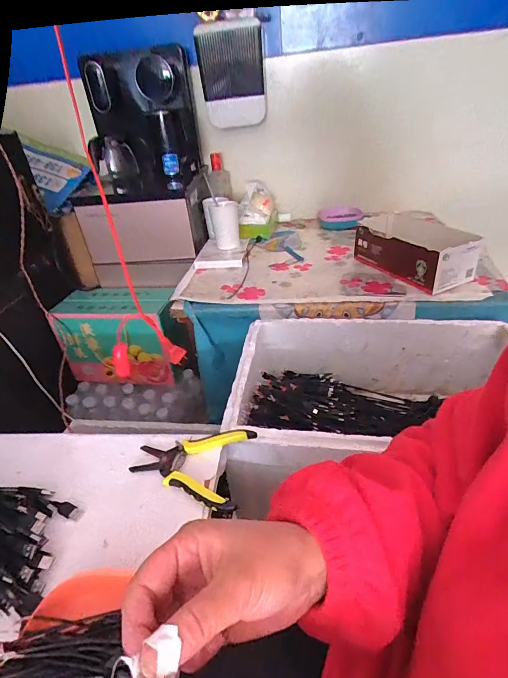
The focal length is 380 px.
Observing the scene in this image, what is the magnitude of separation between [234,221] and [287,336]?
41.5 cm

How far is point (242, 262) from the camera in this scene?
0.985 meters

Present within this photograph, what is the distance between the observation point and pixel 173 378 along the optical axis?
1.098 meters

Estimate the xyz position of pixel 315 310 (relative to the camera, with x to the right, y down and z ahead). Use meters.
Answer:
(0.128, -0.060, 0.798)

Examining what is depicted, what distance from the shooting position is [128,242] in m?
1.085

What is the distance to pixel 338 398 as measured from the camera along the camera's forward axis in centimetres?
71.1

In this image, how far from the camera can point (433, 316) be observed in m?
0.766

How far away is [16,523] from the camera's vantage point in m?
0.435

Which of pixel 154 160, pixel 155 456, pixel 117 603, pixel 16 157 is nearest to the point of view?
pixel 117 603

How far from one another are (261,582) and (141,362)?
0.904 metres

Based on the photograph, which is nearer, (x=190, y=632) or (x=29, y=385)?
(x=190, y=632)

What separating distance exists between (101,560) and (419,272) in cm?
74.0

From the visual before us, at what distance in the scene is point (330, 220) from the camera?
3.786 ft

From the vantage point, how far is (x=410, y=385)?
84.8cm

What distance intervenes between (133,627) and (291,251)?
94.3cm

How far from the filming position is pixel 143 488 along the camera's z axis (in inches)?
19.01

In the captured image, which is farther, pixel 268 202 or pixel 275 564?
pixel 268 202

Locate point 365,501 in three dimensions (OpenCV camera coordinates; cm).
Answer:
(7.8, 11.4, 26.7)

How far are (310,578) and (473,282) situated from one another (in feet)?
2.494

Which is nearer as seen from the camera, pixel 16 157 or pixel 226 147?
pixel 16 157

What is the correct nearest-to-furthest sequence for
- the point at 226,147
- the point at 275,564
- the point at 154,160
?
1. the point at 275,564
2. the point at 154,160
3. the point at 226,147

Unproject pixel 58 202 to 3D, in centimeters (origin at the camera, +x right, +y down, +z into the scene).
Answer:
(-55.1, -38.6, 107.7)

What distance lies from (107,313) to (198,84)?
2.159ft
